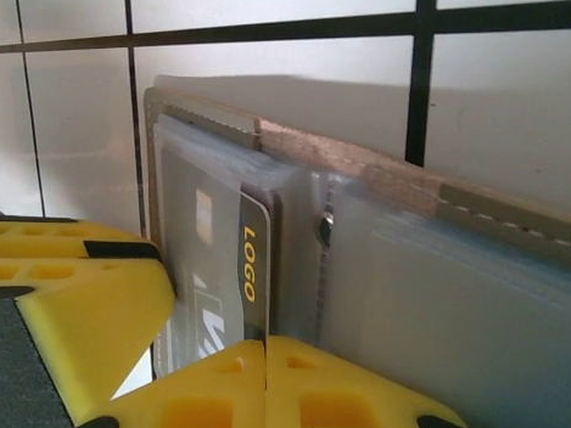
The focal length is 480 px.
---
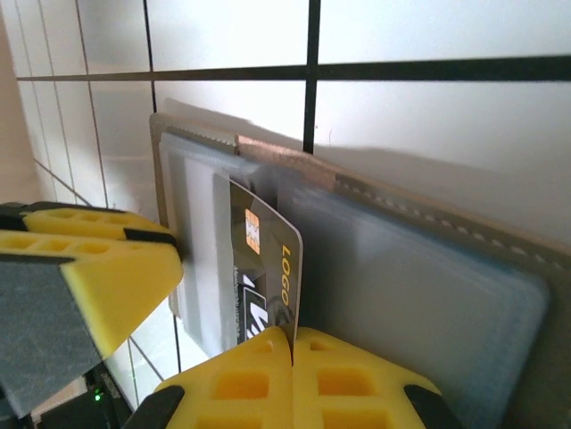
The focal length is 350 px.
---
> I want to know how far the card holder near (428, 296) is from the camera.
7.0 cm
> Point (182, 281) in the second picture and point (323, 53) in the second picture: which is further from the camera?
point (182, 281) in the second picture
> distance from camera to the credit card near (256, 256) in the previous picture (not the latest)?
9.4 cm
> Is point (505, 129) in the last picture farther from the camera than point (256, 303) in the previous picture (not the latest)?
no
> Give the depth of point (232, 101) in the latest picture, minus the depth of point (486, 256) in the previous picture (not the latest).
4.2 cm
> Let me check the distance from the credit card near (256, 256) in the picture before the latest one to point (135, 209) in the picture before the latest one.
8.6 cm
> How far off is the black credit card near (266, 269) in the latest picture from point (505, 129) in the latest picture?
6.7 cm
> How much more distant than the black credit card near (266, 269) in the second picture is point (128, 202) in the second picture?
12.1 cm
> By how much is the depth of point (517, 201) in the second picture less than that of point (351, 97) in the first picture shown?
3.1 cm
